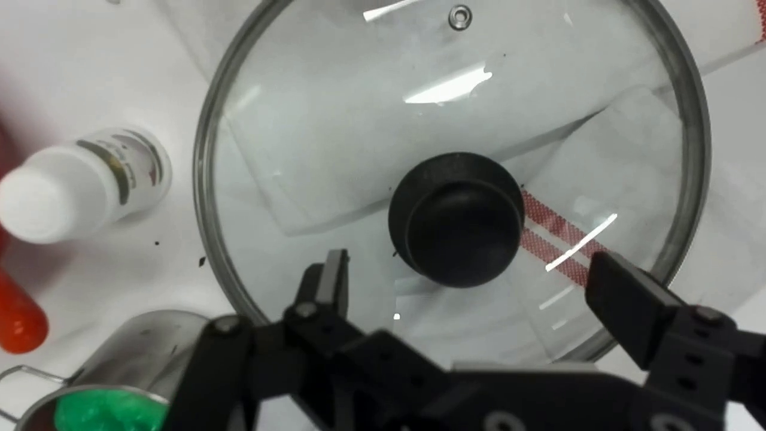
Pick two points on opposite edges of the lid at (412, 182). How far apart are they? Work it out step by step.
True size ≈ 25.7 cm
Edge pixels: (195, 182), (707, 182)
Apparent size = 707 - 195 = 512 px
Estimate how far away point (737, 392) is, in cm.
11.6
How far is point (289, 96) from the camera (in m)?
0.21
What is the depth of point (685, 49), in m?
0.20
